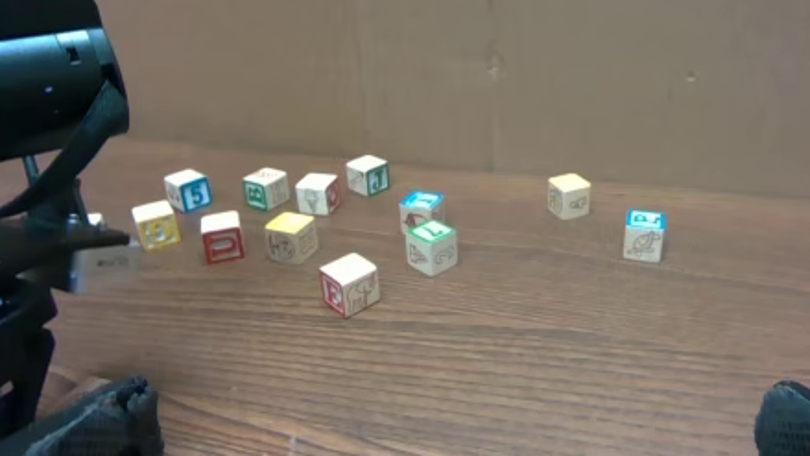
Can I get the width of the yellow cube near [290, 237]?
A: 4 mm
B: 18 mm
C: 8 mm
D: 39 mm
D
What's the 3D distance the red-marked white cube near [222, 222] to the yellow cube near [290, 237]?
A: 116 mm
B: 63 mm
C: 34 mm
B
